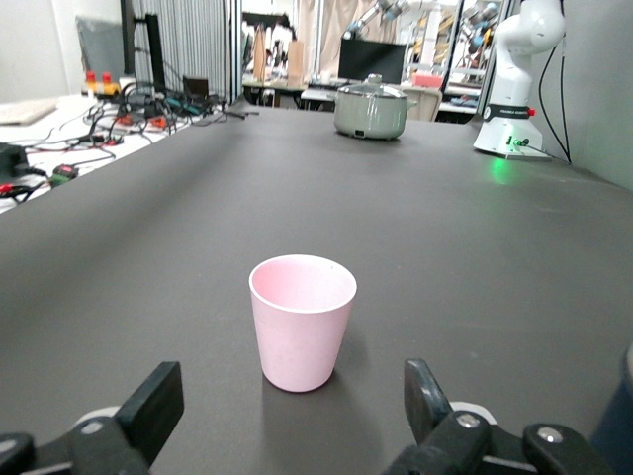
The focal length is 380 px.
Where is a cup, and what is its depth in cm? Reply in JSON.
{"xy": [301, 334], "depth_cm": 24.9}
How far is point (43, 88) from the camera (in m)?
2.371
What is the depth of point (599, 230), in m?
0.650
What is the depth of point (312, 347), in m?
0.257
